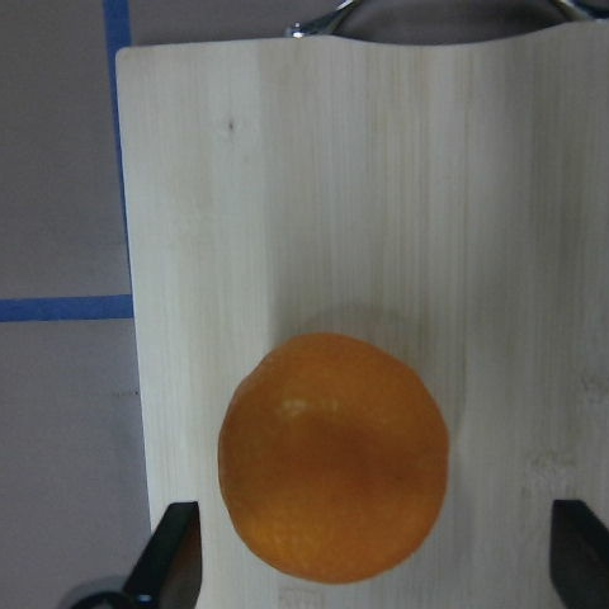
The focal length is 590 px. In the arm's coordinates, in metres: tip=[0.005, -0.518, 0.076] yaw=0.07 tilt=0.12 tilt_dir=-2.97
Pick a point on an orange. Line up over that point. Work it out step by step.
Orange: pixel (335, 438)
Spot straight below the gripper: (371, 516)
Offset right in the image: about -0.010 m
Offset up in the image: about 0.021 m
Image right, in the arm's axes = (cos(yaw), sin(yaw)) = (cos(0.07), sin(0.07)) = (0.998, 0.070)
Image up, in the arm's axes = (-sin(yaw), cos(yaw)) = (-0.070, 0.998)
Move = offset right * image right + offset up * image up = -0.010 * (0.998, 0.070) + 0.021 * (-0.070, 0.998) = (-0.011, 0.020) m
Goal = tip + move = (0.005, -0.518) + (-0.011, 0.020) = (-0.006, -0.498) m
Length of the move = sqrt((-0.011)^2 + 0.020^2) = 0.023 m
Lined up to begin with (within 0.02 m)? 0.023 >= 0.02, so no
